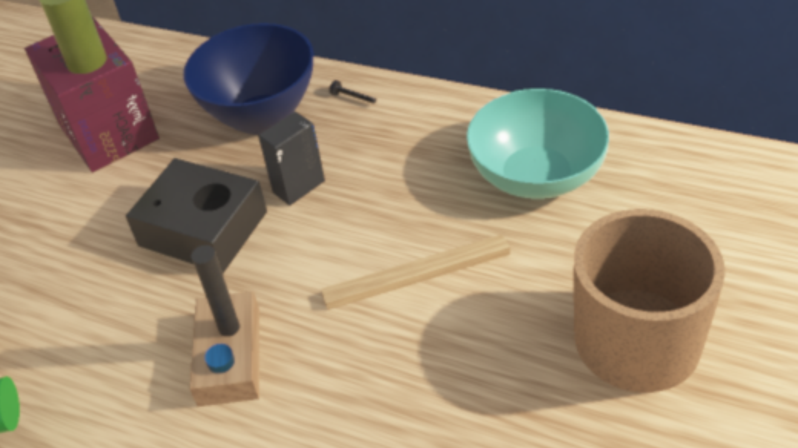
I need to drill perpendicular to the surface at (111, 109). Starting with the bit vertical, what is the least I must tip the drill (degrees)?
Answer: 90 degrees
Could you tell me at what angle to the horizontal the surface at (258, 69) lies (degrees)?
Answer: 57 degrees
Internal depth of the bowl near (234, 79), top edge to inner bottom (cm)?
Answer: 4.9 cm
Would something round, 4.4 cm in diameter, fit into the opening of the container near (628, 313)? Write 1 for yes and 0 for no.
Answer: 1
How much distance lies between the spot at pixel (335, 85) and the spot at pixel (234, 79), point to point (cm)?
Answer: 7.9 cm
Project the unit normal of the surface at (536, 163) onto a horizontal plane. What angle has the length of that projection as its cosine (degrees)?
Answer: 90 degrees
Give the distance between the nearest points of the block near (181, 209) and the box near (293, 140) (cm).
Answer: 1.3 cm
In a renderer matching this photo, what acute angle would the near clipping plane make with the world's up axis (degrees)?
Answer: 47 degrees
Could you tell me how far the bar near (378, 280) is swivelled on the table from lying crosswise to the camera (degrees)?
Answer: 18 degrees
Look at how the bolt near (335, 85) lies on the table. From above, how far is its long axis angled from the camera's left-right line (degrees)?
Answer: 32 degrees
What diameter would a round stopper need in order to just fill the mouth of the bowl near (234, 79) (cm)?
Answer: 9.2 cm
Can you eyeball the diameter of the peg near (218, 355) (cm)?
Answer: 1.6 cm
